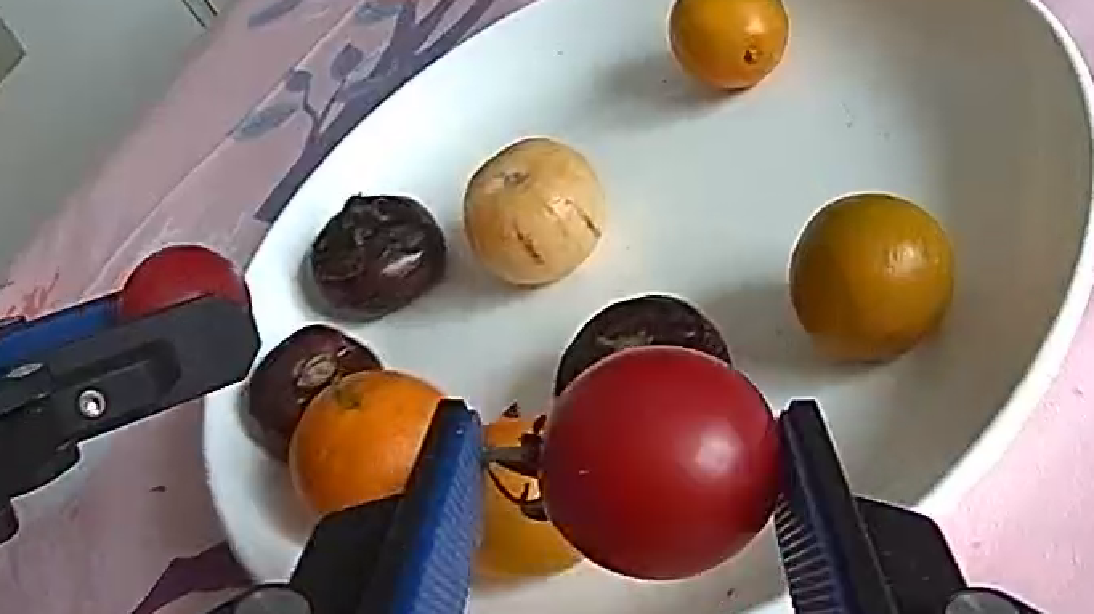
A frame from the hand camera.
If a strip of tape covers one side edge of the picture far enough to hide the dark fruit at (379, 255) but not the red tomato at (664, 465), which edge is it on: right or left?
left
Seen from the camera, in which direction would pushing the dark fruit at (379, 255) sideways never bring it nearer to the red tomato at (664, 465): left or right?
left
